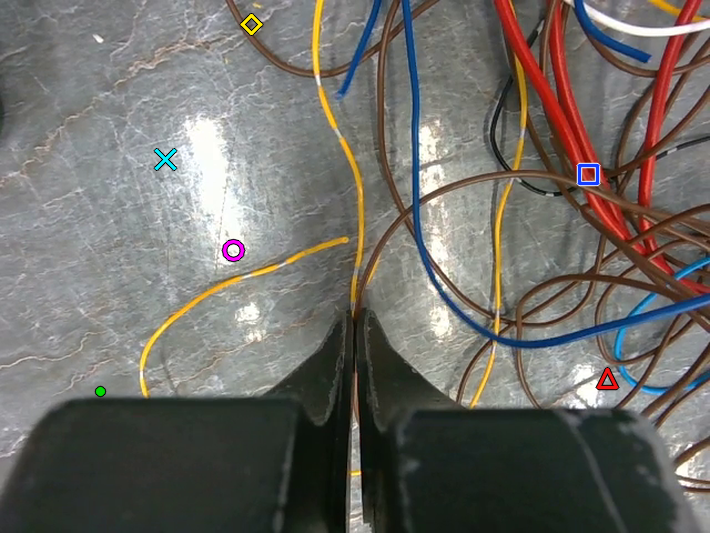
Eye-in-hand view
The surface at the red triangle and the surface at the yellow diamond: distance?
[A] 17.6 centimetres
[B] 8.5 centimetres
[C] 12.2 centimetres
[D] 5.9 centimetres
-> A
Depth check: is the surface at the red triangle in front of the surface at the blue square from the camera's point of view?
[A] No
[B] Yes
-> A
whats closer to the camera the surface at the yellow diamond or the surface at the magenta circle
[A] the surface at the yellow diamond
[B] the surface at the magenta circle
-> A
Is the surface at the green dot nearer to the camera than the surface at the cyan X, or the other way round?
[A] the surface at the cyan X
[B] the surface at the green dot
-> A
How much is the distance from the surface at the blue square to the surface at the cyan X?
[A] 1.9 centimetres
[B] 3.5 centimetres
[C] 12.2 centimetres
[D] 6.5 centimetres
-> C
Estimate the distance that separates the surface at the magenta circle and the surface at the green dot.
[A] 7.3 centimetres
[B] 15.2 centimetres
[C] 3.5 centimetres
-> A
